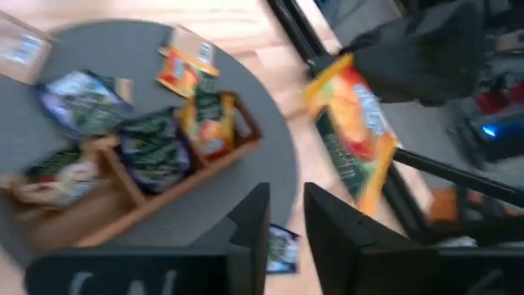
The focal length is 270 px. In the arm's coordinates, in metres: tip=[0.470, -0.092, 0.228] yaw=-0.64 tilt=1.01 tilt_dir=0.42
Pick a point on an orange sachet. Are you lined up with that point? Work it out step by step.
Orange sachet: at (354, 131)
Spot straight below the gripper: (140, 250)
Gap right in the image: about 0.043 m
Gap up in the image: about 0.043 m
Image right, in the arm's axes = (cos(yaw), sin(yaw)) = (cos(-0.64), sin(-0.64)) = (0.802, -0.597)
Image up, in the arm's axes = (-sin(yaw), cos(yaw)) = (0.597, 0.802)
Move = gap right * image right + gap up * image up = 0.043 * (0.802, -0.597) + 0.043 * (0.597, 0.802) = (0.060, 0.009) m
New position = tip + move = (0.470, -0.092) + (0.060, 0.009) = (0.530, -0.083) m
Distance to move = sqrt(0.060^2 + 0.009^2) = 0.061 m
Lined up (within 0.02 m)? 0.061 >= 0.02, so no
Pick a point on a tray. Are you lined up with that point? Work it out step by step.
Tray: at (139, 184)
Spot straight below the gripper: (140, 250)
Gap right in the image: about -0.019 m
Gap up in the image: about 0.059 m
Image right, in the arm's axes = (cos(yaw), sin(yaw)) = (cos(-0.64), sin(-0.64)) = (0.802, -0.597)
Image up, in the arm's axes = (-sin(yaw), cos(yaw)) = (0.597, 0.802)
Move = gap right * image right + gap up * image up = -0.019 * (0.802, -0.597) + 0.059 * (0.597, 0.802) = (0.020, 0.059) m
New position = tip + move = (0.470, -0.092) + (0.020, 0.059) = (0.490, -0.033) m
Distance to move = sqrt(0.020^2 + 0.059^2) = 0.062 m
Lined up (within 0.02 m)? 0.062 >= 0.02, so no
